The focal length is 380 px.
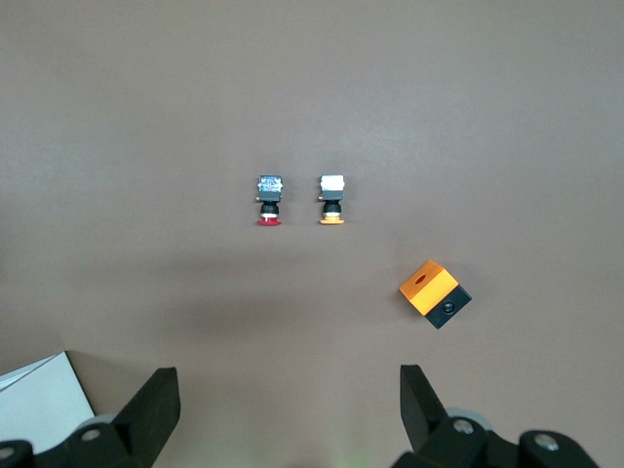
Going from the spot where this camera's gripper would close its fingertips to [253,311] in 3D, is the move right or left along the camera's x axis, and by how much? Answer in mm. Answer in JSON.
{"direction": "left", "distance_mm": 94}

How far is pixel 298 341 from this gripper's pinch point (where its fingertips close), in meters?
0.503

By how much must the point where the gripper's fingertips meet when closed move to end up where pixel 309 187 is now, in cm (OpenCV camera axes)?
(0.3, -13.8, 45.3)

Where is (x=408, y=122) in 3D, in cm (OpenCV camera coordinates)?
(15.0, -18.1, 60.3)

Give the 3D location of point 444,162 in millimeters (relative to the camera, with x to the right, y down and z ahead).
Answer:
(211, -119, 611)

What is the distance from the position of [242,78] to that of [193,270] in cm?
32.3

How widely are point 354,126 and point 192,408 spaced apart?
1.841ft

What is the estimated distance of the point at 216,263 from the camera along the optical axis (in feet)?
2.076

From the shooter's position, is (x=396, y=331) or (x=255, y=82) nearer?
(x=255, y=82)

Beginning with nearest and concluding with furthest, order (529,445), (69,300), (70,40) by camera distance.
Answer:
(529,445) → (70,40) → (69,300)

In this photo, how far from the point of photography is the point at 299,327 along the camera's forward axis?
2.125ft

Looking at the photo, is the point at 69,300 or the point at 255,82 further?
the point at 69,300

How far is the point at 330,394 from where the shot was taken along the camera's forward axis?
66.4 centimetres

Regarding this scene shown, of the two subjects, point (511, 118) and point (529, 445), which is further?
point (511, 118)

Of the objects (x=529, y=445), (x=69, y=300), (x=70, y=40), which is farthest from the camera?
(x=69, y=300)

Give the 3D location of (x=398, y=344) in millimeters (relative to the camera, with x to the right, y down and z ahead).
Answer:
(145, 189, 652)

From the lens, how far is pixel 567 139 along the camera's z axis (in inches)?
23.84

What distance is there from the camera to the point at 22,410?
1.727 ft

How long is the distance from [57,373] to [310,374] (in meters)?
0.417

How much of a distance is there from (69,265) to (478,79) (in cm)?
73.8

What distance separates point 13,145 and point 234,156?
36.0 centimetres

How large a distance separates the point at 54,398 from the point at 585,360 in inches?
34.88

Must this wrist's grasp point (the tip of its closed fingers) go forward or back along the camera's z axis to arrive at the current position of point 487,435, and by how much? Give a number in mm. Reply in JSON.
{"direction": "back", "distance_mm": 64}

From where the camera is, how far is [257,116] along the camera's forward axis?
602mm

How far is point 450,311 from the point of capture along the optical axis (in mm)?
567

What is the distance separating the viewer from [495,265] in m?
0.633

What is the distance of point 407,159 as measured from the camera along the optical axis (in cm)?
61.1
